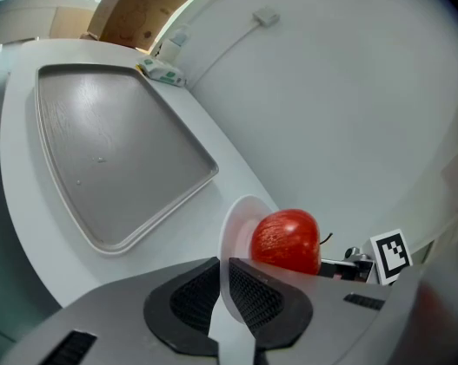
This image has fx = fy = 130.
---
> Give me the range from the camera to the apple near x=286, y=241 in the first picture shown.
roughly 113 mm
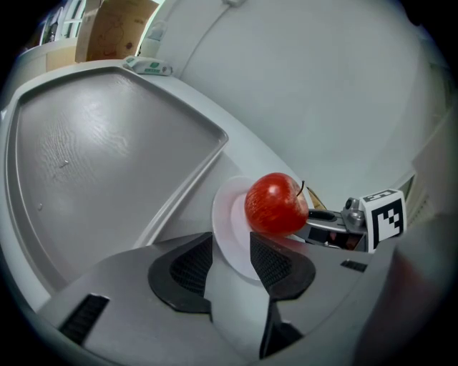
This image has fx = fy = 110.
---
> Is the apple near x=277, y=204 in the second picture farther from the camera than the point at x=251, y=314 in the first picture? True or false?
true
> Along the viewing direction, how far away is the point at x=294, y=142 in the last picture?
roughly 523 mm
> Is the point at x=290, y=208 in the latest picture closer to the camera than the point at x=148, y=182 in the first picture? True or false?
true
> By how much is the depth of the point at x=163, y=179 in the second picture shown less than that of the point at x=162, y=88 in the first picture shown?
252 mm
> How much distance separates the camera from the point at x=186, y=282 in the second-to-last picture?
roughly 60 mm
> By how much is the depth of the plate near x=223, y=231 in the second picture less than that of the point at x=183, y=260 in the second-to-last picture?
39 mm
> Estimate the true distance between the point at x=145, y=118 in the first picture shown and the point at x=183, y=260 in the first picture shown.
roughly 273 mm
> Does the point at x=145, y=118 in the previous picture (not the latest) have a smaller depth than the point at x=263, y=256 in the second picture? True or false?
false
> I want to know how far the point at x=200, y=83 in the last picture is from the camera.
roughly 418 mm
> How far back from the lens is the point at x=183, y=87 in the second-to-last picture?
roughly 487 mm
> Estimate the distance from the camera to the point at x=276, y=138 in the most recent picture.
roughly 535 mm
